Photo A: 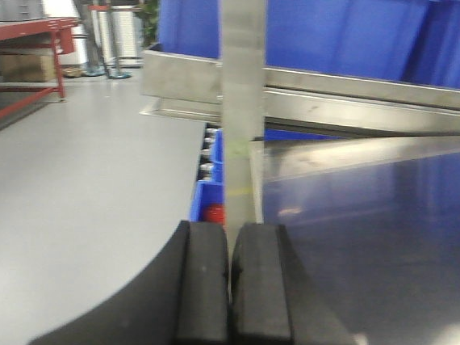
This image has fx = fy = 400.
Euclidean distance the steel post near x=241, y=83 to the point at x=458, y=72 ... 0.373 m.
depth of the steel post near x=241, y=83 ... 0.581 m.
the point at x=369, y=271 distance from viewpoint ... 0.334 m.
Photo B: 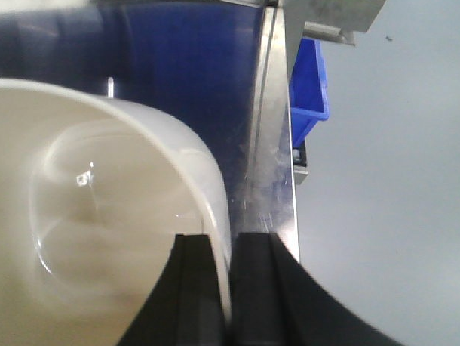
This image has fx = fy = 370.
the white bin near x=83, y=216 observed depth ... 0.187 m.
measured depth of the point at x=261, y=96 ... 0.471 m.
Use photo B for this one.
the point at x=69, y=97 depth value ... 0.133 m.
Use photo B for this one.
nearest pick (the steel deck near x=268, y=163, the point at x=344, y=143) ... The steel deck near x=268, y=163.
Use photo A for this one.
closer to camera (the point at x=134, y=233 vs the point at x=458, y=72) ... The point at x=458, y=72.
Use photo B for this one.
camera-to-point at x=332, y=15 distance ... 0.622 m.
